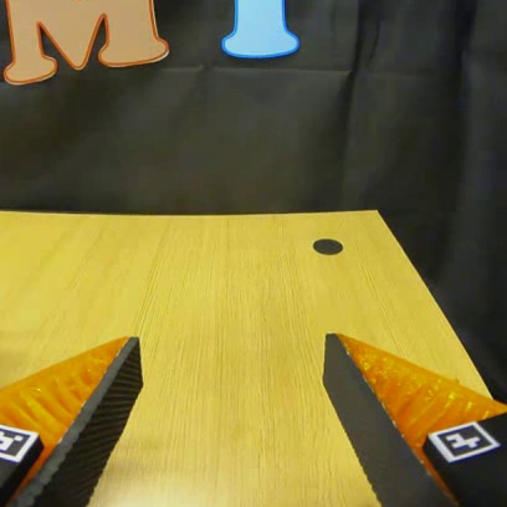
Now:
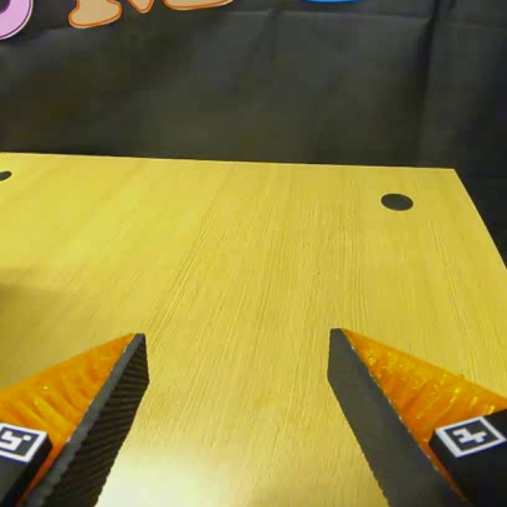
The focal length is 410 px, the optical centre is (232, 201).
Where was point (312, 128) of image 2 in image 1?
[240, 178]
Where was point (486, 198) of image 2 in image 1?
[409, 238]
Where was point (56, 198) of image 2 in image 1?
[2, 256]
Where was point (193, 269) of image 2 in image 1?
[148, 324]
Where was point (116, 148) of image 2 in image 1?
[51, 202]
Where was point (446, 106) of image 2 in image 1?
[366, 151]
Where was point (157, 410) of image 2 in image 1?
[138, 448]
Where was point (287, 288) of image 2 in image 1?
[237, 337]
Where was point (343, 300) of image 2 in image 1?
[291, 341]
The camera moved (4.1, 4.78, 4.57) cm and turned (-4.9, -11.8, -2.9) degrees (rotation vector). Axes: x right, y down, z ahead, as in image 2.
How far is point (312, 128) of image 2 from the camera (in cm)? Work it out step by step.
Match in image 1: (240, 178)
Lens distortion: too large to triangulate
Estimated depth ~ 88.3 cm
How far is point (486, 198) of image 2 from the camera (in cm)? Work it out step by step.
Match in image 1: (409, 238)
Lens distortion: too large to triangulate
Estimated depth ~ 92.1 cm
